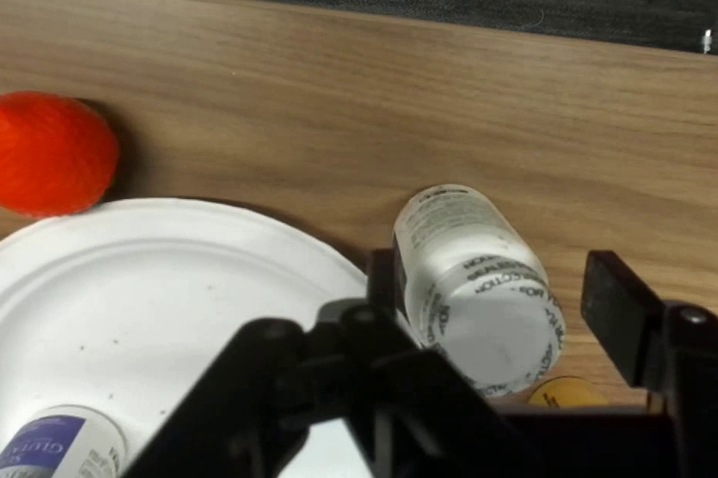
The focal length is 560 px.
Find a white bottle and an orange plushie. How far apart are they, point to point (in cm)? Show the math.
White bottle: pixel (472, 270), depth: about 15.8 cm
Orange plushie: pixel (39, 154), depth: about 17.7 cm
Gap in the image plane: about 13.7 cm
Depth gap = 17.7 - 15.8 = 1.9 cm
Straight-line distance = sqrt(gap in the image plane^2 + depth gap^2) = sqrt(13.7^2 + 1.9^2) = 13.8 cm
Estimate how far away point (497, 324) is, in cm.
15.5
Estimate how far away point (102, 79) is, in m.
0.21
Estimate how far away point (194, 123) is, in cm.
21.8
